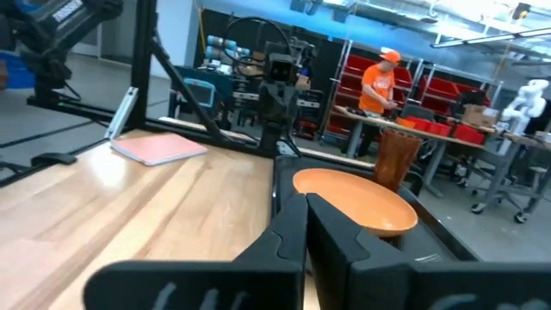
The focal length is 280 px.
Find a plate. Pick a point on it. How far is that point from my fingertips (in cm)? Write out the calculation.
Where the fingertips would meet: pixel (303, 202), depth: about 10.9 cm
Plate: pixel (374, 206), depth: about 56.7 cm
Ahead = object depth - fingertip depth = 56.7 - 10.9 = 45.8 cm
Right of the fingertips: about 18.9 cm
Down from the fingertips: about 8.5 cm
Total distance = sqrt(ahead^2 + right^2 + down^2) = sqrt(45.8^2 + 18.9^2 + 8.5^2) = 50.3 cm
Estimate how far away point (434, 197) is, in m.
3.15
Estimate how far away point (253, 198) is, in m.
0.51
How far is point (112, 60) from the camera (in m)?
5.00
